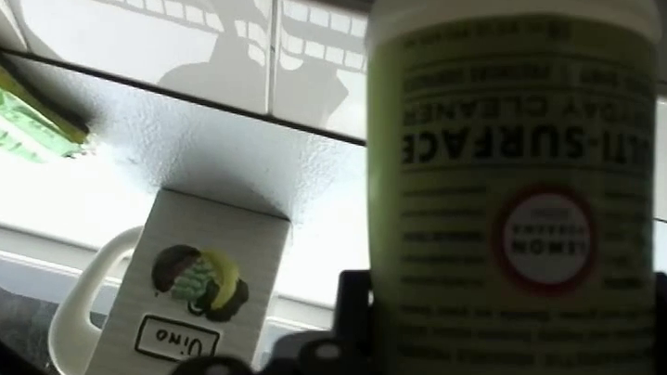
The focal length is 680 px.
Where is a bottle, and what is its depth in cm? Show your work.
Location: (514, 127)
Endpoints: (367, 208), (654, 207)
Span in the image = √((654 - 367)² + (208 - 207)²) = 287 px
Physical span ≈ 6.0 cm
Distance = focal length × physical span / span in the image = 680 × 6.0 / 287 = 14.2 cm
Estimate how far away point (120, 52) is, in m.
0.407
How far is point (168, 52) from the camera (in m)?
0.398
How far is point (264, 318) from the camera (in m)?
0.518
